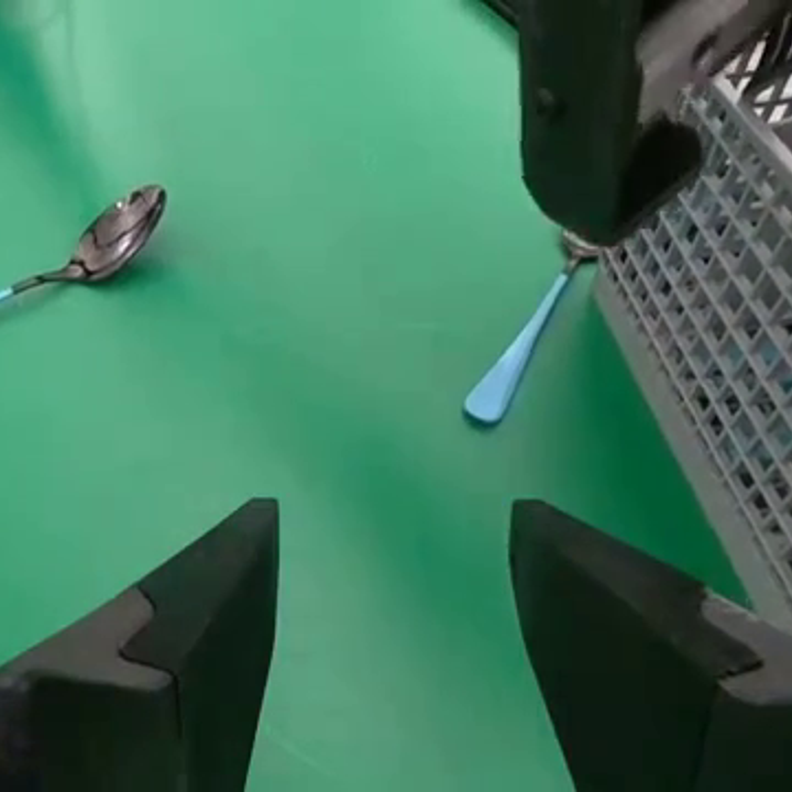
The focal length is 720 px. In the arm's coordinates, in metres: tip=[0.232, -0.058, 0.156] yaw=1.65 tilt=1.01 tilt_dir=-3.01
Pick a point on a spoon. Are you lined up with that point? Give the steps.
Spoon: pixel (117, 232)
Spot straight below the gripper: (403, 746)
Gap right in the image: about -0.131 m
Gap up in the image: about 0.234 m
Image right, in the arm's axes = (cos(yaw), sin(yaw)) = (cos(1.65), sin(1.65)) = (-0.079, 0.997)
Image up, in the arm's axes = (-sin(yaw), cos(yaw)) = (-0.997, -0.079)
Move = gap right * image right + gap up * image up = -0.131 * (-0.079, 0.997) + 0.234 * (-0.997, -0.079) = (-0.223, -0.149) m
Target = tip + move = (0.232, -0.058) + (-0.223, -0.149) = (0.009, -0.207) m
Distance to move = sqrt((-0.223)^2 + (-0.149)^2) = 0.268 m
Lined up (within 0.02 m)? 0.268 >= 0.02, so no
